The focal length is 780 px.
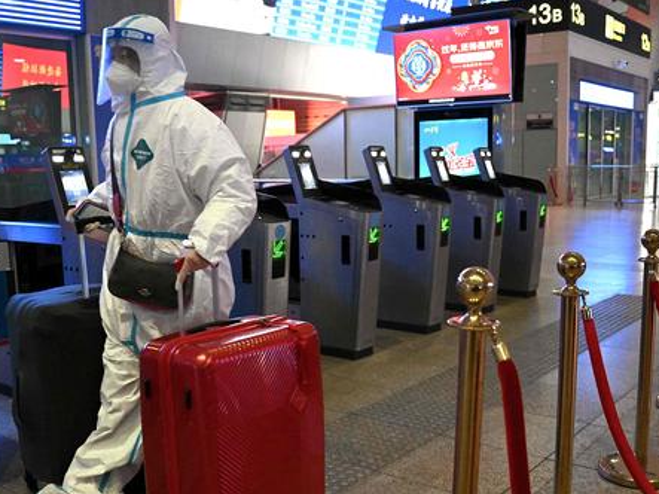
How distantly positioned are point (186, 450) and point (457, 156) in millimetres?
7935

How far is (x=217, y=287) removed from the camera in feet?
8.75

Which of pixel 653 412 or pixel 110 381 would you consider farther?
pixel 653 412

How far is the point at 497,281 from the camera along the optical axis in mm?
6961

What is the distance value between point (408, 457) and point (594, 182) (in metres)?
17.1

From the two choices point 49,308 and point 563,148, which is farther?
point 563,148

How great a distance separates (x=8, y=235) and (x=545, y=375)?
10.2ft

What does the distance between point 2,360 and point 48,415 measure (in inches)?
69.0

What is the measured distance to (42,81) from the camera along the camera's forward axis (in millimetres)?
8365

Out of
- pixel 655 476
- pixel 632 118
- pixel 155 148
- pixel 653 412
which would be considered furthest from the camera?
pixel 632 118

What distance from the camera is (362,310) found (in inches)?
198

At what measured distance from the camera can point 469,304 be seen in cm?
189

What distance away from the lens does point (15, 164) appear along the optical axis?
8200mm

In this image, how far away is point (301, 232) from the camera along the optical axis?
5.23 meters

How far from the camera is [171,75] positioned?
2.70 m

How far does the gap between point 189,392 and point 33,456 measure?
3.66ft

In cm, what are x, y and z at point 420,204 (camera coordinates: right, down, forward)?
(66, -31, 567)

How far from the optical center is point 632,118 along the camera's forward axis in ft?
71.0

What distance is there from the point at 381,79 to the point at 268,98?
3.72m

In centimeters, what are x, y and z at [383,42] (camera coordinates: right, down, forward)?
(135, -516, 1965)

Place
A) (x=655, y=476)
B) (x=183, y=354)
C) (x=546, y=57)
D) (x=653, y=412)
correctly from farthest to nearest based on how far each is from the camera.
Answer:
1. (x=546, y=57)
2. (x=653, y=412)
3. (x=655, y=476)
4. (x=183, y=354)

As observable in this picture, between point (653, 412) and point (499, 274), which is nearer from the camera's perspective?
point (653, 412)

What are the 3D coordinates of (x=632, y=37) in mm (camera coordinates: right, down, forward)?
(7982, -5498, 20560)
